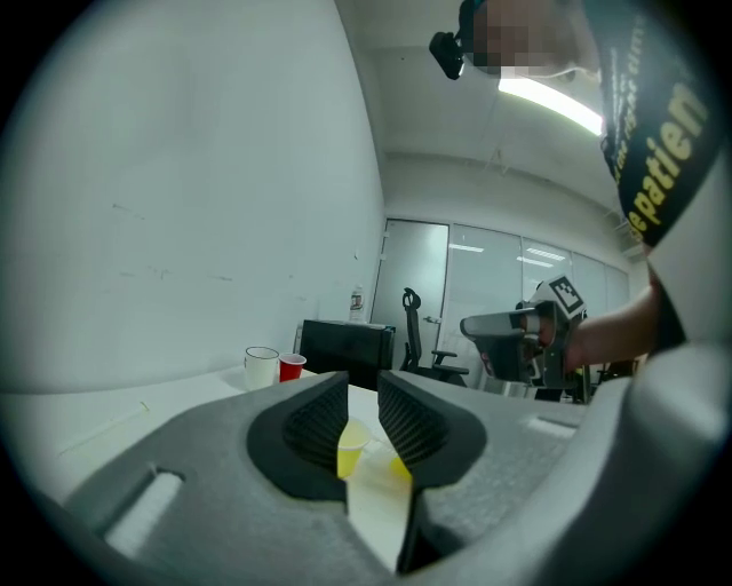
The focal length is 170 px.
1. Does the point at column 423, row 177 lie beyond 4ft of the camera? Yes or no?
yes
2. What's the range from the camera to the point at column 493, row 239? (in feet) Roughly is fine. Number only.
7
3. Find the real distance, not the image one, between the point at column 396, row 308 and the point at column 423, row 177. (in feet) Roughly is fine. Number only.
7
4. Okay, the point at column 479, row 266 versus the point at column 224, row 184: which one's closer to the camera?
point at column 224, row 184
5. I want to know how far the point at column 442, row 211 is from the camera. (in feet) Roughly is fine. Number only.
7
6. how far past the point at column 344, row 288 is the point at column 396, row 308, depth-wise
(in feet) Roughly is fine. Number only.
3
7. how far is it the point at column 493, row 239 to the point at column 442, row 211
(in feet) Roughly is fine. Number only.
3
